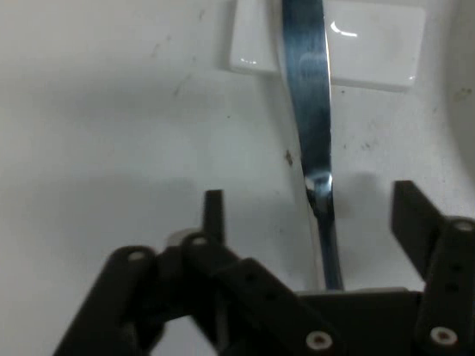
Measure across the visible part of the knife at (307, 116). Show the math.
True span ≈ 1.5 cm
Edge pixels: (294, 118), (331, 115)
Span in the image = √((331 - 294)² + (118 - 115)²) = 37 px
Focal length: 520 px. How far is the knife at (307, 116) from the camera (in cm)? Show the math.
Distance from the camera = focal length × true span / span in the image = 520 × 1.5 / 37 = 21.1 cm
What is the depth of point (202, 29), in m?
0.228
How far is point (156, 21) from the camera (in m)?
0.231
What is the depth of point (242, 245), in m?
0.230
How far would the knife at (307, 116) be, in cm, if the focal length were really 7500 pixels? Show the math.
Distance from the camera = focal length × true span / span in the image = 7500 × 1.5 / 37 = 304.1 cm
